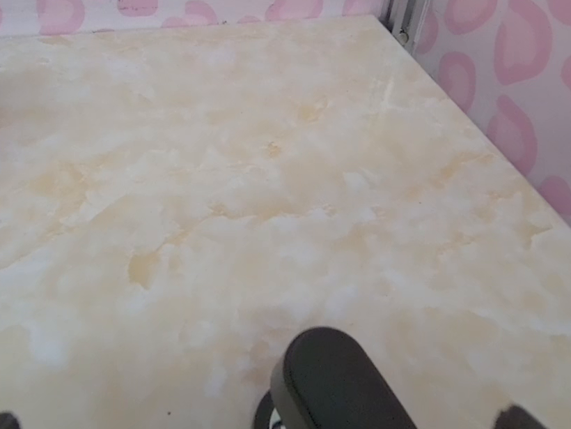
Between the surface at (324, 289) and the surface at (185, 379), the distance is 7.7 centimetres.
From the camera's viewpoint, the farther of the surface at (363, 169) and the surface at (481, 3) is the surface at (481, 3).
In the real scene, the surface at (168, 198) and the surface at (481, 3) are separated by 31.9 centimetres, point to point.
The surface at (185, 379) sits 19.8 centimetres from the camera.
